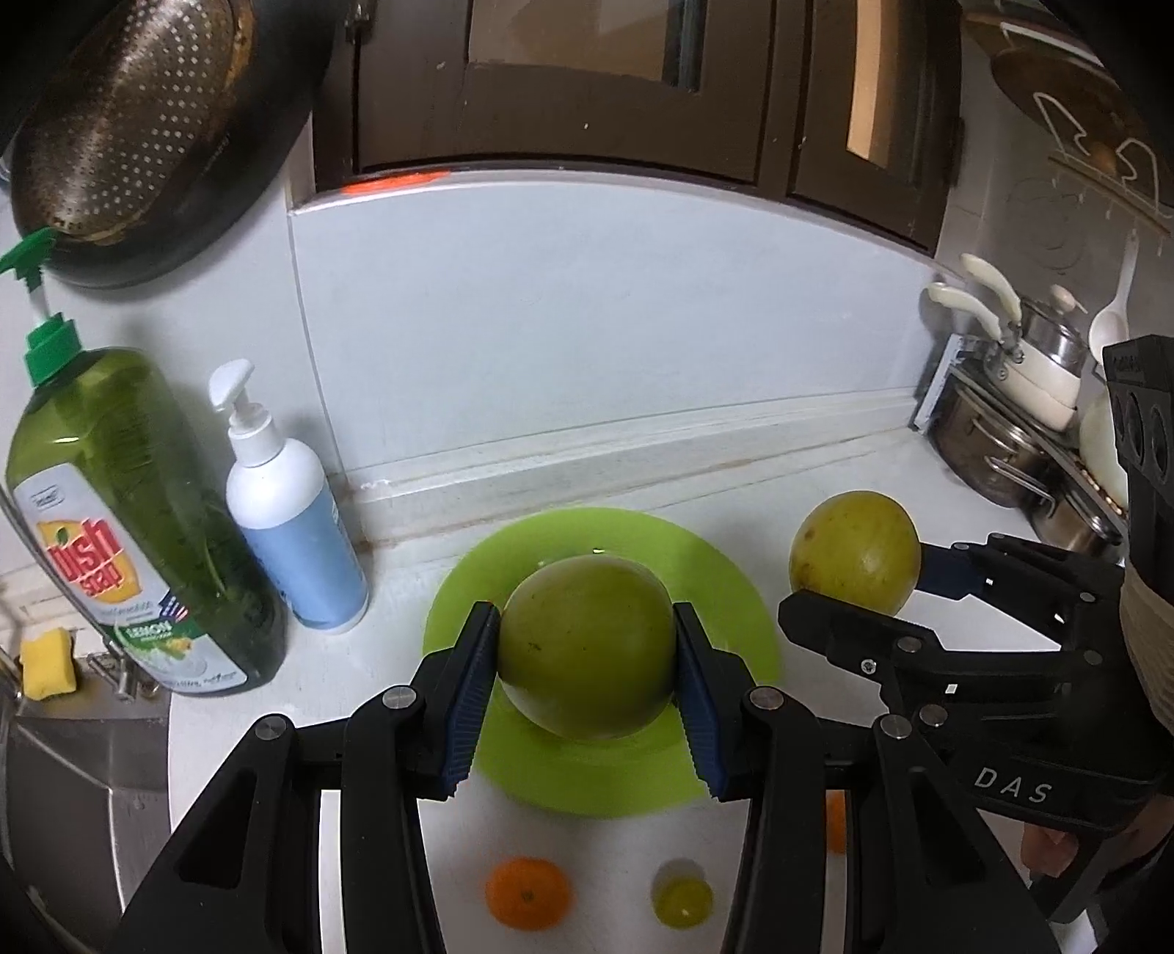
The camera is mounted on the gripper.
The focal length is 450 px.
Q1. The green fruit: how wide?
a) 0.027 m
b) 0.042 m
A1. b) 0.042 m

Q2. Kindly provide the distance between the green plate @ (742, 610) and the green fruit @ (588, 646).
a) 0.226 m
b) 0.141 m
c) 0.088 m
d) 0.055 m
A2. a) 0.226 m

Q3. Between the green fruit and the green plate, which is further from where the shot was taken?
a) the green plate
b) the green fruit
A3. a) the green plate

